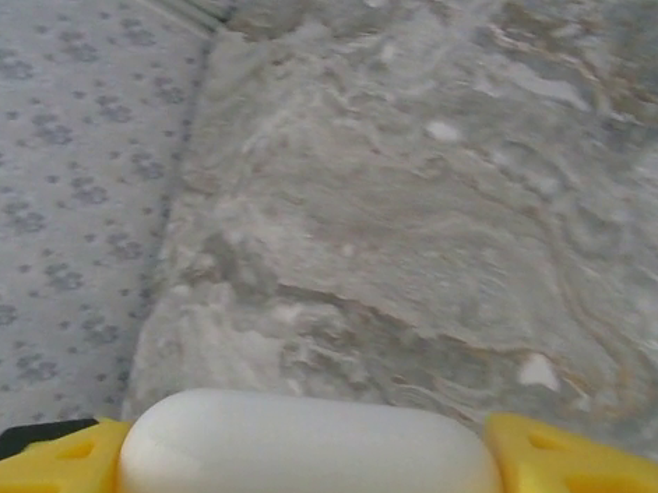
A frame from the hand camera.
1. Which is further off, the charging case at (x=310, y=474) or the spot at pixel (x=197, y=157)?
the spot at pixel (x=197, y=157)
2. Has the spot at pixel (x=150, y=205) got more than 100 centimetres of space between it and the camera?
no
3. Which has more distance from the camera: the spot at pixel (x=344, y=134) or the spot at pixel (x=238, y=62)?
the spot at pixel (x=238, y=62)
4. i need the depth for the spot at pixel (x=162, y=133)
about 74 centimetres
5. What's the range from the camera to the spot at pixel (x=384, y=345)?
about 37 centimetres
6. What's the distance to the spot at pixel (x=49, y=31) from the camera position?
about 64 centimetres
